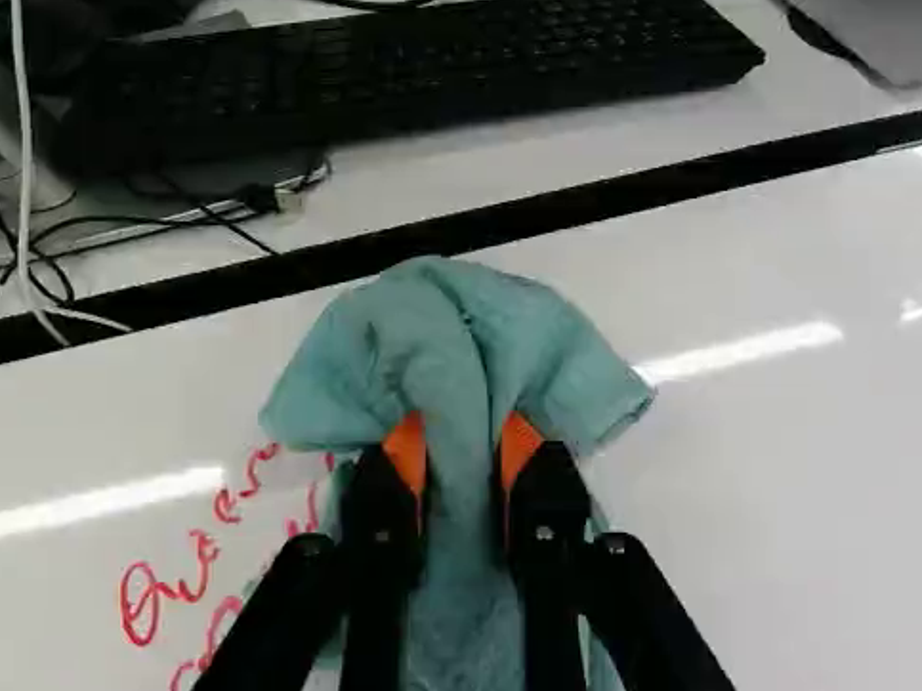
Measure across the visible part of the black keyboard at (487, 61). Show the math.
True size ≈ 43.6 cm
Opposite edges: (64, 115), (740, 30)
Apparent size = √((740 - 64)² + (115 - 30)²) = 681 px
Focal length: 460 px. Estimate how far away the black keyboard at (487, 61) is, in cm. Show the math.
Depth = focal length · true size / apparent size = 460 · 43.6 / 681 = 29.5 cm
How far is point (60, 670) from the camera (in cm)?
17.6
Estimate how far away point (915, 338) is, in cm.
23.0
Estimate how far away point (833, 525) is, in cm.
19.2
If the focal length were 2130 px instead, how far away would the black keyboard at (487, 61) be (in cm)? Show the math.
Depth = focal length · true size / apparent size = 2130 · 43.6 / 681 = 136.4 cm
